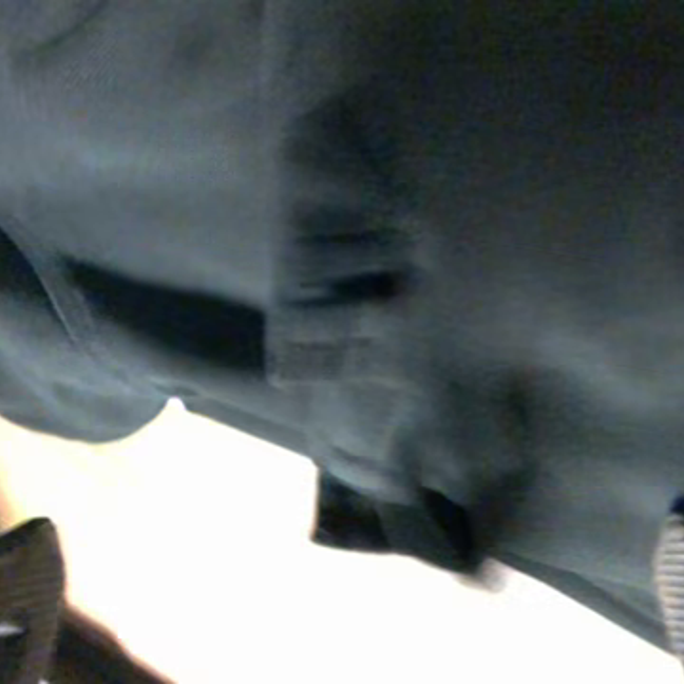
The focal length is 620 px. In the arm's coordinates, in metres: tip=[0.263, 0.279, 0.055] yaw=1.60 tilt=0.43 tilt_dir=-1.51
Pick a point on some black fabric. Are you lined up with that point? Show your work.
Black fabric: at (101, 225)
Spot straight below the gripper: (473, 374)
Offset right in the image: about -0.084 m
Offset up in the image: about 0.034 m
Image right, in the arm's axes = (cos(yaw), sin(yaw)) = (cos(1.60), sin(1.60)) = (-0.029, 1.000)
Image up, in the arm's axes = (-sin(yaw), cos(yaw)) = (-1.000, -0.029)
Move = offset right * image right + offset up * image up = -0.084 * (-0.029, 1.000) + 0.034 * (-1.000, -0.029) = (-0.032, -0.085) m
Goal = tip + move = (0.263, 0.279) + (-0.032, -0.085) = (0.231, 0.194) m
Distance to move = sqrt((-0.032)^2 + (-0.085)^2) = 0.091 m
Lined up (within 0.02 m)? 0.091 >= 0.02, so no
